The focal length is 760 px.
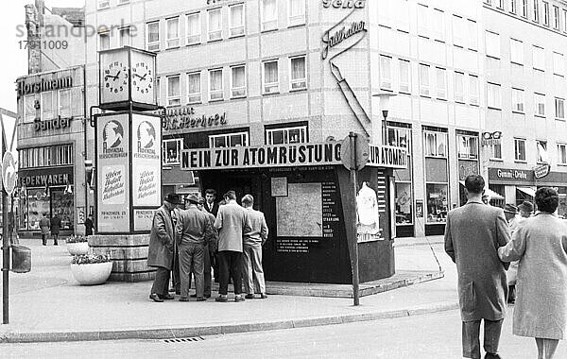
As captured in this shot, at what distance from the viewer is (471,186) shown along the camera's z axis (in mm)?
7223

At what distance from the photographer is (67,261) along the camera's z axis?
24.9 metres

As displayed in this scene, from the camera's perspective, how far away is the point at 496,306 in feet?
22.7

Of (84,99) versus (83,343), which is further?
(84,99)

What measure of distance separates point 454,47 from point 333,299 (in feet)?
105

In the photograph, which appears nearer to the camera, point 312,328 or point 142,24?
point 312,328

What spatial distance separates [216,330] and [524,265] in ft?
15.5

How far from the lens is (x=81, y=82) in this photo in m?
47.1

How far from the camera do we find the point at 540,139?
49250mm

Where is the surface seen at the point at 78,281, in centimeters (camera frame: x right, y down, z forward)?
(-420, 209, 1557)

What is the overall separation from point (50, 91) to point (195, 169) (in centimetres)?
3649

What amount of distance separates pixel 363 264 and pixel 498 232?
761 centimetres

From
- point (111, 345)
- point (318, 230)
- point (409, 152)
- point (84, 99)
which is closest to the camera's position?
point (111, 345)

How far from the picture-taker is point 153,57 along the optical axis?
58.8 ft

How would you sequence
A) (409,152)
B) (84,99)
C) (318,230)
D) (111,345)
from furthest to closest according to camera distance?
(84,99), (409,152), (318,230), (111,345)

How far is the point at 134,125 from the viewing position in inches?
656

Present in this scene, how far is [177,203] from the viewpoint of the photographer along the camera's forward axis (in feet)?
44.2

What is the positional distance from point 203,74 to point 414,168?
40.5 feet

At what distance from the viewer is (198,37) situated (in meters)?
41.3

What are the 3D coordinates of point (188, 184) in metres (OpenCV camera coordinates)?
(-5.13, 0.28, 41.00)

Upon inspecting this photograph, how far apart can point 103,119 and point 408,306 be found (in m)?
8.43

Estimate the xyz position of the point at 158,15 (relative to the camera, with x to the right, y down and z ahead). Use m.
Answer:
(-7.10, -9.30, 43.03)

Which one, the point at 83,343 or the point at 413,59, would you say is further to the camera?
the point at 413,59
